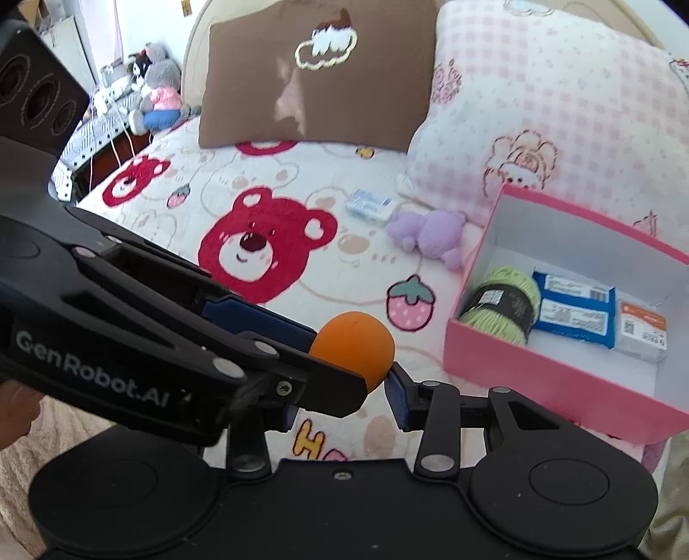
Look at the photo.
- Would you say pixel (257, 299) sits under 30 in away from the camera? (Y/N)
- Y.
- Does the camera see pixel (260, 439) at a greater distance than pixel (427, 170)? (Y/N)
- N.
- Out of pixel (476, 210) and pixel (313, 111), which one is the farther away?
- Pixel (313, 111).
